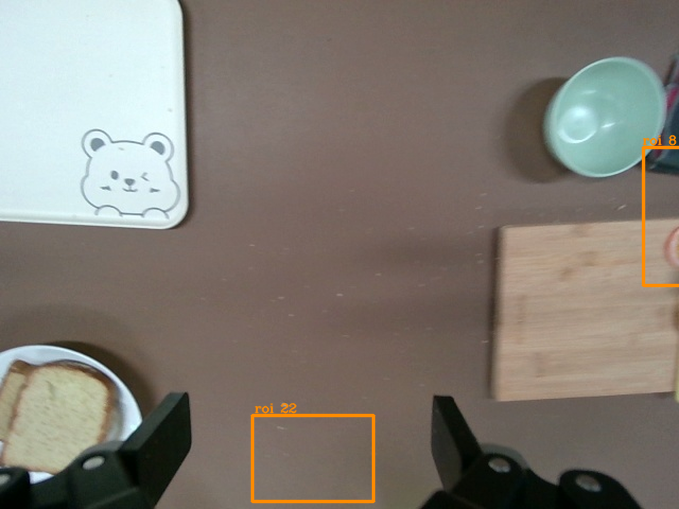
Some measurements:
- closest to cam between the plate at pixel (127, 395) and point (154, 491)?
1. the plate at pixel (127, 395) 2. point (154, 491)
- 2.
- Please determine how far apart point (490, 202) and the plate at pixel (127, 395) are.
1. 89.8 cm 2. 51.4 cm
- 2.
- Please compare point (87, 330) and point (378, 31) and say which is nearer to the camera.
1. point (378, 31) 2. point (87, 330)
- 1.
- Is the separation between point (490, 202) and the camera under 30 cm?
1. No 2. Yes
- 1.
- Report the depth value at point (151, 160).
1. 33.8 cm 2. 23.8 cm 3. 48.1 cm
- 3.
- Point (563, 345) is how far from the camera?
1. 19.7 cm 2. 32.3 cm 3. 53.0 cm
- 3.
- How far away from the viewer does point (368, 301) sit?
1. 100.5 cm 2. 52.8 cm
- 2.
